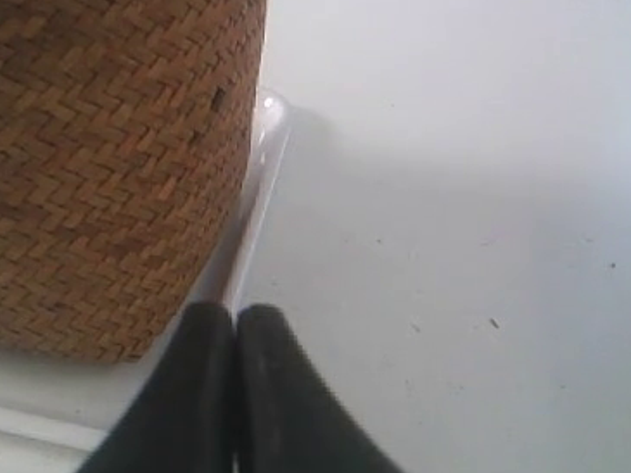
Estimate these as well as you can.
The spot at column 514, row 453 vs the spot at column 505, row 328, which is nearer the lens?

spot at column 514, row 453

The spot at column 128, row 104 vs the spot at column 519, row 365, which is nearer the lens?

spot at column 128, row 104

The spot at column 177, row 290 vs the spot at column 569, row 145, which is nearer the lens?

spot at column 177, row 290

What's the distance to the spot at column 547, row 138 from the camera position in mm? Leave out the unit.

507

Could you work out the distance between the spot at column 569, row 145 and the spot at column 177, row 290 in mm? Leave out the unit.

272

The spot at column 519, row 365 and the spot at column 547, row 138: distance in mm? Leave out the unit.

188

